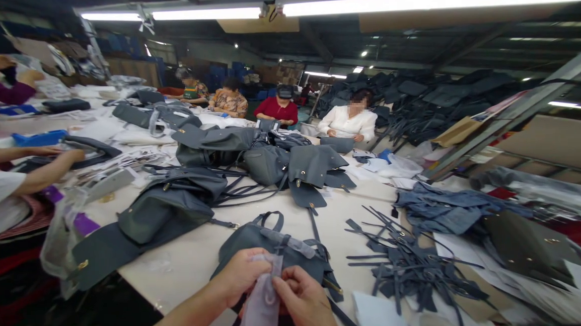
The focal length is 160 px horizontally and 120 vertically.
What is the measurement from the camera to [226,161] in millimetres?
886

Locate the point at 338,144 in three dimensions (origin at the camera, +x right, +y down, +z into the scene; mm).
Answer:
(364, -200, 1334)

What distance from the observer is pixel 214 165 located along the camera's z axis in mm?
877

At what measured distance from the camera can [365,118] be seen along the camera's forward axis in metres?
1.649

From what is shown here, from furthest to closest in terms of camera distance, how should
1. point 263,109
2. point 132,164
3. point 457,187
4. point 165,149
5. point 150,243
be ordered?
point 263,109, point 457,187, point 165,149, point 132,164, point 150,243

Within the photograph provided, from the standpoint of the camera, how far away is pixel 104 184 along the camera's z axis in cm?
54.7

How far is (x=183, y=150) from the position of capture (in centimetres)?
76.1

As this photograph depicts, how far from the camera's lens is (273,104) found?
1.827 meters

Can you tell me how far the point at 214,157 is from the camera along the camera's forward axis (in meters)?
0.831

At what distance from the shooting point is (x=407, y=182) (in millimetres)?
1215

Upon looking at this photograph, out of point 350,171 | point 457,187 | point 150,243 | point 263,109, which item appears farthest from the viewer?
point 263,109

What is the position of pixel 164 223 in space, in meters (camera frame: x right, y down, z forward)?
(-0.424, 0.273, 0.481)

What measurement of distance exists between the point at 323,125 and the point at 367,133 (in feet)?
1.364

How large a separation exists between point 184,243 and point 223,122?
44.67 inches

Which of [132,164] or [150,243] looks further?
[132,164]

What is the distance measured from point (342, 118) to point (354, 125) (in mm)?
150

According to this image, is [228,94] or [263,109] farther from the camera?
[263,109]

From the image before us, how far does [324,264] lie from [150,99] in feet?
6.516

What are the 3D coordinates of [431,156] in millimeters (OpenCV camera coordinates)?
(978, -71, 1334)

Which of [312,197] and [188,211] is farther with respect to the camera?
[312,197]

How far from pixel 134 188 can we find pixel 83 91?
90.29 inches

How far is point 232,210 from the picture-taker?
0.663 m

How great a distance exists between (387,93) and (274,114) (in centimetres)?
138.6
